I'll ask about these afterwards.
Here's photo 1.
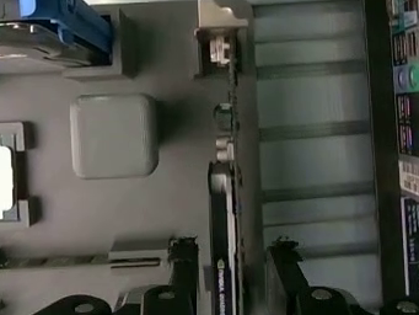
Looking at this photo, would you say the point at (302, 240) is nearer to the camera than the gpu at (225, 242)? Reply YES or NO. NO
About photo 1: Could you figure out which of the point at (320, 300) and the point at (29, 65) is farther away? The more distant is the point at (29, 65).
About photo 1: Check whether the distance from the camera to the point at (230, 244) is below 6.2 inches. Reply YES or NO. NO
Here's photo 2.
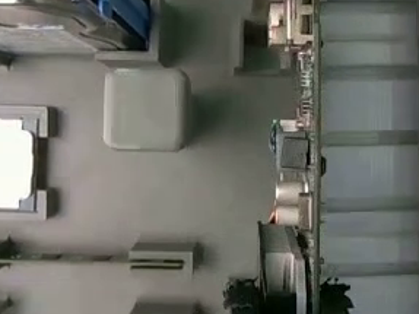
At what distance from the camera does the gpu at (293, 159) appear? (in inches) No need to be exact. I'd estimate 6 inches.
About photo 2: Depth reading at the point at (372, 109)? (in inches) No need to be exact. I'd estimate 13 inches.
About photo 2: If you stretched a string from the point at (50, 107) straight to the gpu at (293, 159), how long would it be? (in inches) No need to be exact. I'd say 9 inches.
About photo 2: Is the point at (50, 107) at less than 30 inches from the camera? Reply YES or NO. YES
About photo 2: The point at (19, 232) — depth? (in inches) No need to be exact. Approximately 14 inches.
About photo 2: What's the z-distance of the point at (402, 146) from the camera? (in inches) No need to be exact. 13 inches or so.
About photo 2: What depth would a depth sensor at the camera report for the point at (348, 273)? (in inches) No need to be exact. 14 inches or so.
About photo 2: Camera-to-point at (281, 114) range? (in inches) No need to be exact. Depth: 13 inches.
